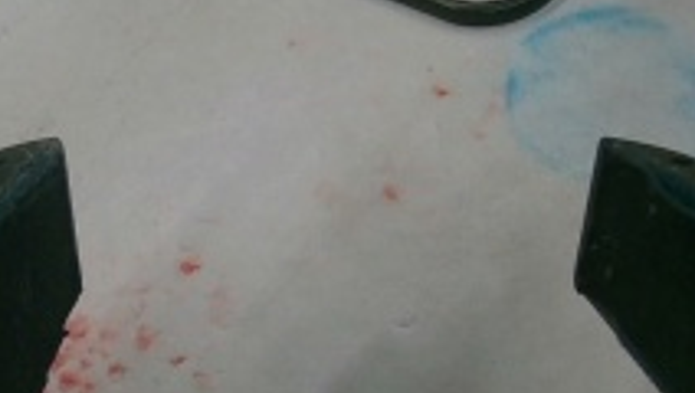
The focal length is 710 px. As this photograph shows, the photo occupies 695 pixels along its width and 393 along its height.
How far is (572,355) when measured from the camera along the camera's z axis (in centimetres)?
12.8

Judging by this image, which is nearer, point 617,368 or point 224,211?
point 617,368

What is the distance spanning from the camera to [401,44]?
0.175m

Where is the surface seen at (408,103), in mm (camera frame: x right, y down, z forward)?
(13, -21, 165)

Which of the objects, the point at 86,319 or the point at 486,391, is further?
the point at 86,319

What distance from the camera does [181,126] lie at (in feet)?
0.565

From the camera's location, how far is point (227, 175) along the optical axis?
0.531 feet

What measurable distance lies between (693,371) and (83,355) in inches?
4.38

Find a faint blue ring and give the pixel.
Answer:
(621, 90)

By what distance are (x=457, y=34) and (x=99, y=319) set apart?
10.5cm

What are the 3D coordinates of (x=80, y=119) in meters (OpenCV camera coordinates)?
(-0.069, -0.020, 0.179)

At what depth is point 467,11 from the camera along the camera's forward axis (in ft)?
0.566

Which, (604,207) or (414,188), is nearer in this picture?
(604,207)

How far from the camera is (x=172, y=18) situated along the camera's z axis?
0.195 m

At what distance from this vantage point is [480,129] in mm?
158

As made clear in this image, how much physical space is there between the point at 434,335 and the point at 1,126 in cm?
12.6

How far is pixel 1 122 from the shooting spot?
0.184m

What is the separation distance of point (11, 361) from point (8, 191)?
0.86 inches
